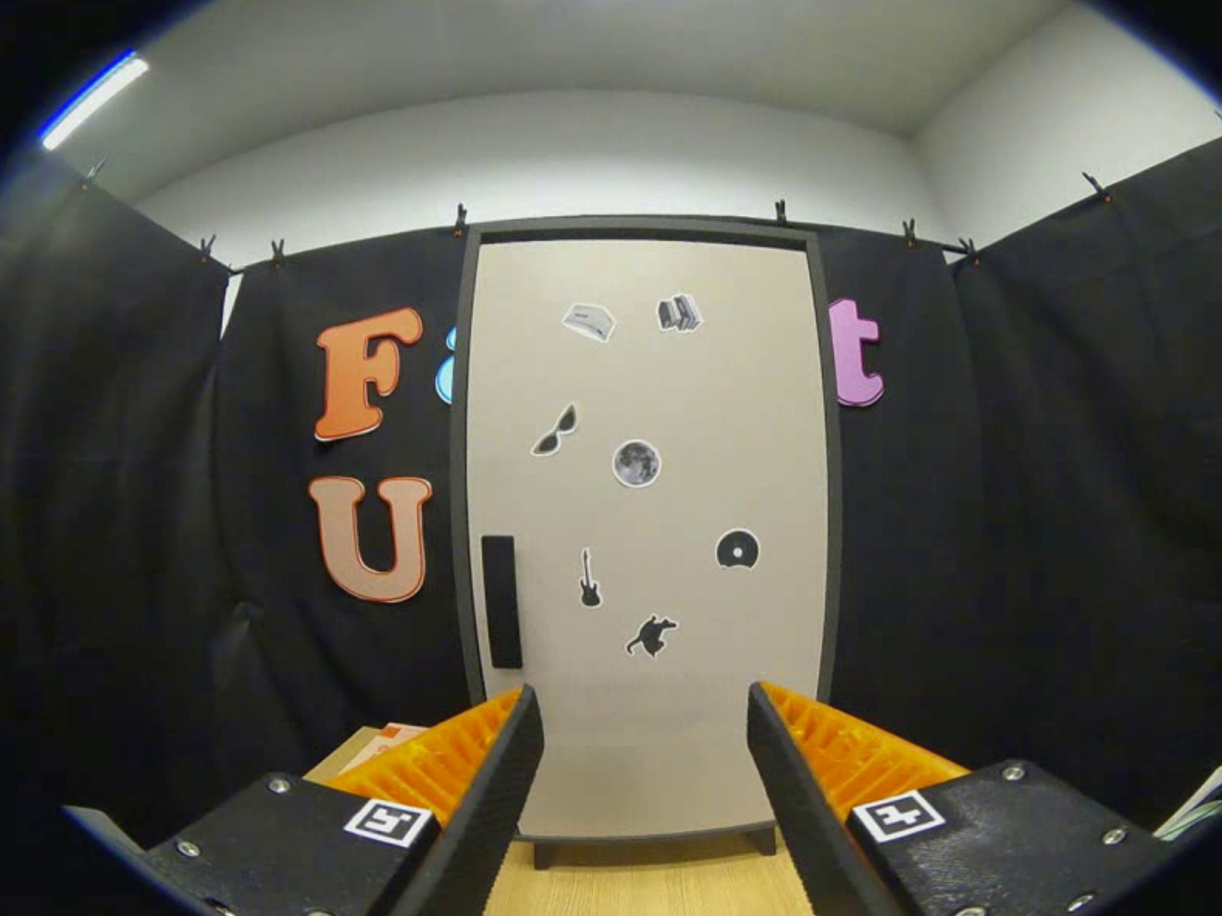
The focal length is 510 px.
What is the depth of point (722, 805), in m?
0.510
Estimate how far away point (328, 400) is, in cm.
95.2
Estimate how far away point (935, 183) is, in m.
1.249
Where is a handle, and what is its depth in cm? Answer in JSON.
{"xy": [499, 601], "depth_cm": 47.0}
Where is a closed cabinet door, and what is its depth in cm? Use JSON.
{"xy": [644, 524], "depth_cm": 51.1}
